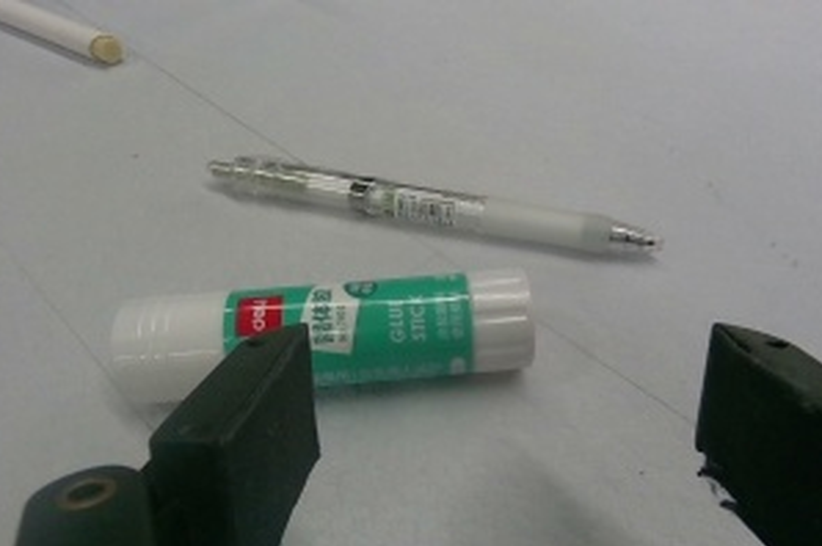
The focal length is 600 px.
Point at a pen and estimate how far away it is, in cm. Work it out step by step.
Pixel: (434, 208)
Endpoints: (210, 169), (659, 246)
Size in the image = sqrt((659 - 210)^2 + (246 - 169)^2) = 456 px
Real size ≈ 15.0 cm
Distance from the camera = focal length * real size / size in the image = 600 * 15.0 / 456 = 19.7 cm
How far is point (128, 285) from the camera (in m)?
0.178
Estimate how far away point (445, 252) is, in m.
0.185
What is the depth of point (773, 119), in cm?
22.9
